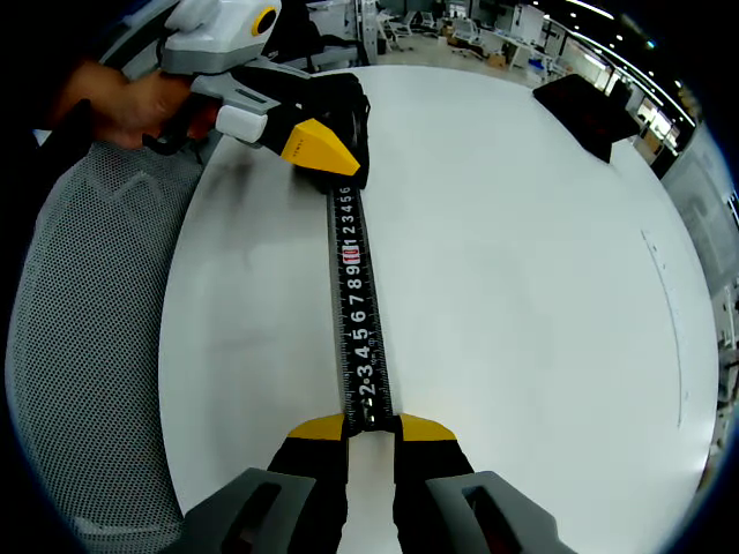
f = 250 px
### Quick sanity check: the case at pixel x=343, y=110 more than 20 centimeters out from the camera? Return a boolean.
false

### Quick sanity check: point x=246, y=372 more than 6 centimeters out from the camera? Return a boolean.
true

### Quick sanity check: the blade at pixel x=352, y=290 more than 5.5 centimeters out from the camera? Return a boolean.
true

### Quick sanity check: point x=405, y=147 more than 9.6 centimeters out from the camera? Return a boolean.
true

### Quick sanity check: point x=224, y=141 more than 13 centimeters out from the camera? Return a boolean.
true

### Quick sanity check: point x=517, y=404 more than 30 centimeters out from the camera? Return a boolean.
false

